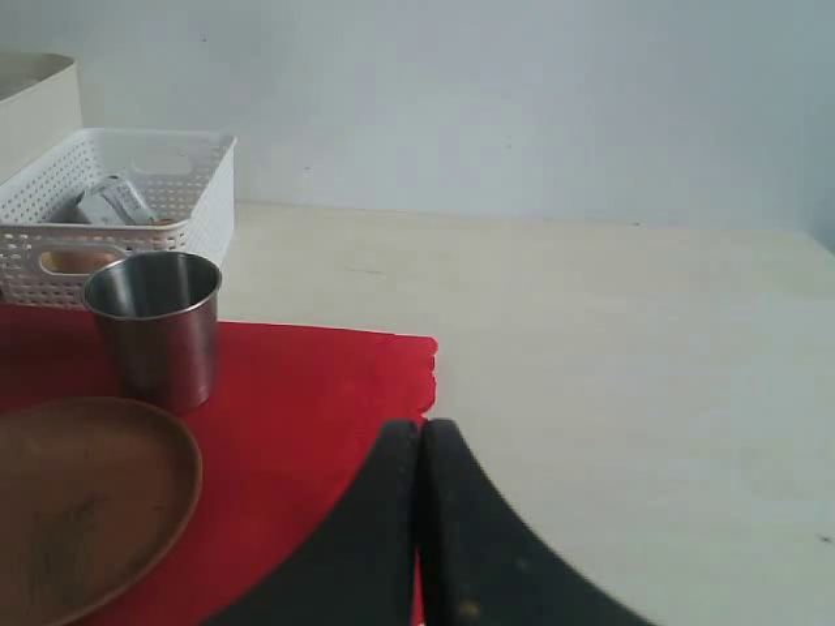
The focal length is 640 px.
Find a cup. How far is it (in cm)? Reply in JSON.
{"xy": [151, 303], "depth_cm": 41.8}
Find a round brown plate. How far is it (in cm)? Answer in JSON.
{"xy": [99, 472], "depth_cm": 34.8}
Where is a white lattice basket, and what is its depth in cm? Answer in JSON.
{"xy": [180, 172], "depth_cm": 62.8}
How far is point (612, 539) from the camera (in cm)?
34.4
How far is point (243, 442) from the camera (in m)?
0.38
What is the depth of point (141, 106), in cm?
65.9
